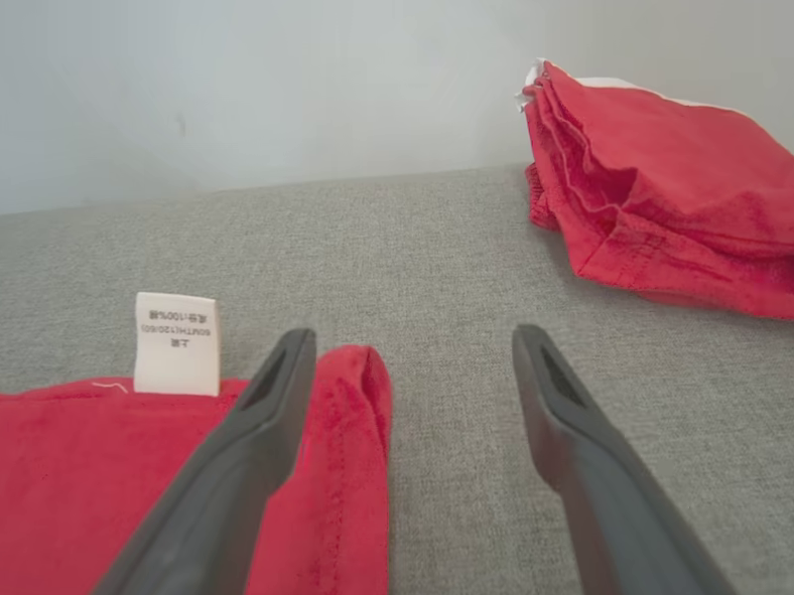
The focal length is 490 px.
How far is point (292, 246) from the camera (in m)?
0.248
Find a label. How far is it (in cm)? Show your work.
Location: (178, 342)
Edges: (176, 393), (179, 295)
Size in the image = √((179 - 176)² + (393 - 295)²) = 98 px
Physical size ≈ 3.2 cm
Depth = focal length · physical size / size in the image = 490 · 3.2 / 98 = 16.0 cm
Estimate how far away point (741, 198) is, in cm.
17.9
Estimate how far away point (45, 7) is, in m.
0.363
